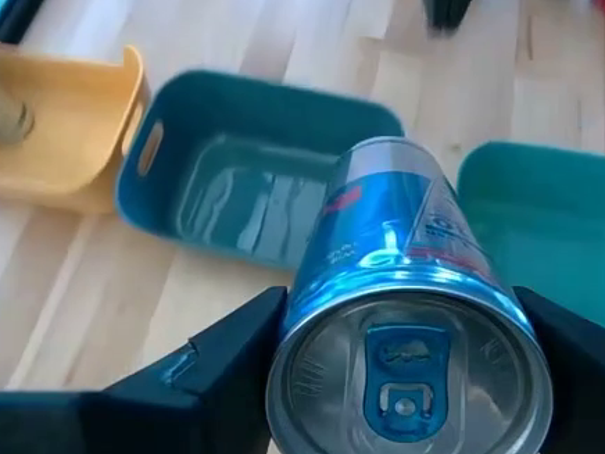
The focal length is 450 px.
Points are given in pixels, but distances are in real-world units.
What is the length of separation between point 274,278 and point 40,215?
0.223 metres

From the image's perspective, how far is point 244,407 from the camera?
7.4cm

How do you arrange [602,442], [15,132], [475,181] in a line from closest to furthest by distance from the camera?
[602,442]
[475,181]
[15,132]

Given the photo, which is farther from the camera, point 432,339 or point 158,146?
point 158,146

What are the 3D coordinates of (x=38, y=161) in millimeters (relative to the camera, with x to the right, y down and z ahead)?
(-252, -62, 449)

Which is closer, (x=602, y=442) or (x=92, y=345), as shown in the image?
(x=602, y=442)

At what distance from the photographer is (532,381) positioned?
0.074 meters

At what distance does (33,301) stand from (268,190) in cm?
22.1

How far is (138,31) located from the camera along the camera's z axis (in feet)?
1.653

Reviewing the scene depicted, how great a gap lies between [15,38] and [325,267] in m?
0.556

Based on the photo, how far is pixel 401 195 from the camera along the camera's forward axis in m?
0.107

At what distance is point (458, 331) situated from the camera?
0.254ft

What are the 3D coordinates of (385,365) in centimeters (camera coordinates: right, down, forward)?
(1.5, 2.5, 8.0)

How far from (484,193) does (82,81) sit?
0.394m

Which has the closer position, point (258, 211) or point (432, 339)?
point (432, 339)

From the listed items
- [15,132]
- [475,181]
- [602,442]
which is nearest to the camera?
[602,442]

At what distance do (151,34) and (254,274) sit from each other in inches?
11.76

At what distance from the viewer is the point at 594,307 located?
0.360 metres

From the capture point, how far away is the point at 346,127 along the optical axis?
15.39 inches

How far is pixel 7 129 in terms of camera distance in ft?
1.439

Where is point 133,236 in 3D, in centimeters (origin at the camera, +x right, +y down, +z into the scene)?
(-15.0, 0.9, 41.5)

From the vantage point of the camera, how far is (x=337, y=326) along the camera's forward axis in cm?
8.0

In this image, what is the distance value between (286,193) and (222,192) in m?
0.059
